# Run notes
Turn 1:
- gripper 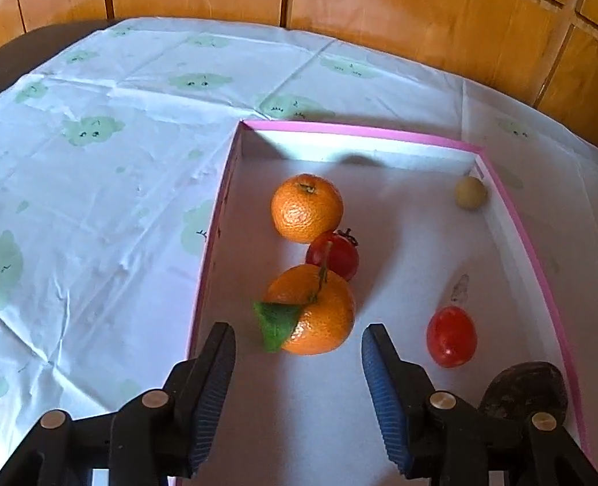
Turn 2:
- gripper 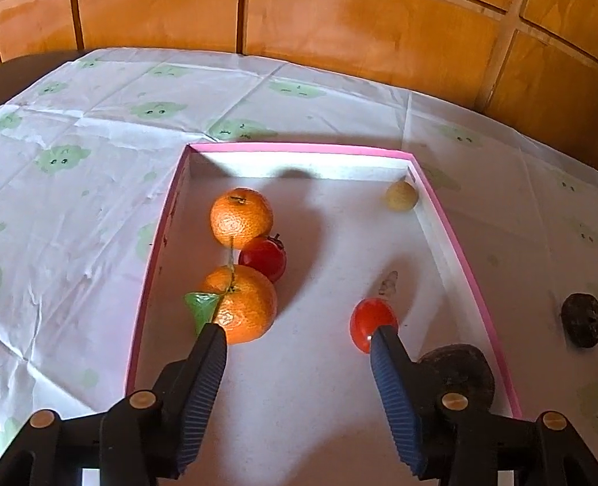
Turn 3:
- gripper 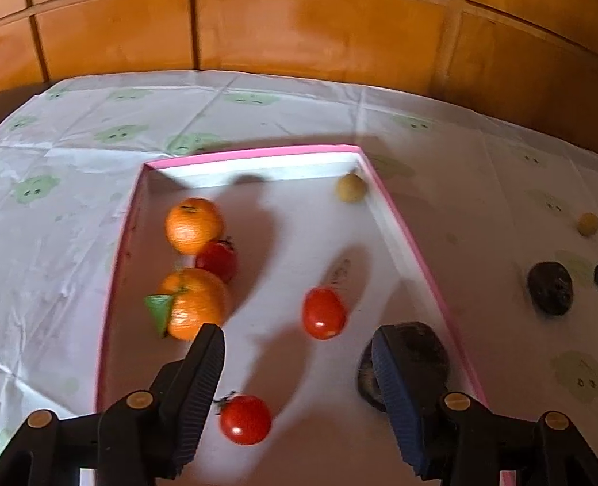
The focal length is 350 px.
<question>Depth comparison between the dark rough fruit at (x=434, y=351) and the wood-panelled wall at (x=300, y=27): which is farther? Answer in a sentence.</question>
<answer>In this photo, of the dark rough fruit at (x=434, y=351) and the wood-panelled wall at (x=300, y=27), the more distant one is the wood-panelled wall.</answer>
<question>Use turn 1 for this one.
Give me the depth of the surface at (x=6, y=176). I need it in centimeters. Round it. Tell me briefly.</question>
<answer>The surface at (x=6, y=176) appears at a camera distance of 23cm.</answer>
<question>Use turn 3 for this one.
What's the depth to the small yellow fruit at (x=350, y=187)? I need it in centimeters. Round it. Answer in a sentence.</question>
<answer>From where the picture was taken, the small yellow fruit at (x=350, y=187) is about 27cm away.</answer>
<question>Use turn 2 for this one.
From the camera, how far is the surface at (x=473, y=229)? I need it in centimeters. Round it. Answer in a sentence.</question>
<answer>The distance between the lens and the surface at (x=473, y=229) is 27cm.</answer>
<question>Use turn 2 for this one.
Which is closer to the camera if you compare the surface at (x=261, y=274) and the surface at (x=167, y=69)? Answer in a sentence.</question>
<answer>Comparing the surface at (x=261, y=274) and the surface at (x=167, y=69), the smaller distance from the camera belongs to the surface at (x=261, y=274).</answer>
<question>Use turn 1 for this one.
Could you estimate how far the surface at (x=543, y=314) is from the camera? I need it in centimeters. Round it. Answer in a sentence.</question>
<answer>In camera coordinates, the surface at (x=543, y=314) has a depth of 16cm.</answer>
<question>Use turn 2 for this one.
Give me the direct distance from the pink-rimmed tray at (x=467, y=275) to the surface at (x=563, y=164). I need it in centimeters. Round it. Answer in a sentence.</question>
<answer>A string stretched from the pink-rimmed tray at (x=467, y=275) to the surface at (x=563, y=164) would measure 36cm.</answer>
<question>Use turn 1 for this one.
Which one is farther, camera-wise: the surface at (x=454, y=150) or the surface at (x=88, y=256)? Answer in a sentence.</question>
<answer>Comparing how far the surface at (x=454, y=150) and the surface at (x=88, y=256) are from the camera, the farther is the surface at (x=454, y=150).</answer>
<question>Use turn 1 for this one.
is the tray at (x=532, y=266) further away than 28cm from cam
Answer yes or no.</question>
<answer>No.</answer>
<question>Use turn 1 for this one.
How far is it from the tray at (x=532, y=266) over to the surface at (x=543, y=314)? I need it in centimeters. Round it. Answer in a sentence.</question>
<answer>Going straight from the tray at (x=532, y=266) to the surface at (x=543, y=314) covers 3cm.</answer>
